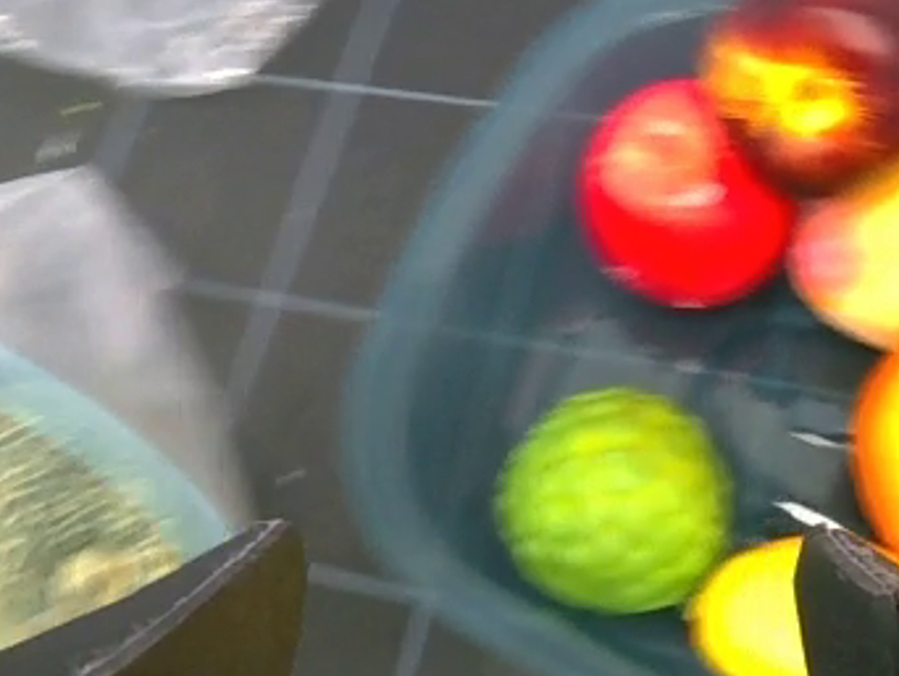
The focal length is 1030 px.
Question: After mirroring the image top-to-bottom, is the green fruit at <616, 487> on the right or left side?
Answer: right

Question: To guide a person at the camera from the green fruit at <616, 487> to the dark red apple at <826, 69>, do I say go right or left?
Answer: right

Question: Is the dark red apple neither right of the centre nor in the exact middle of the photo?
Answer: no

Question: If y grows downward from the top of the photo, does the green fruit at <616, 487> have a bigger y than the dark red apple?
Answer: yes

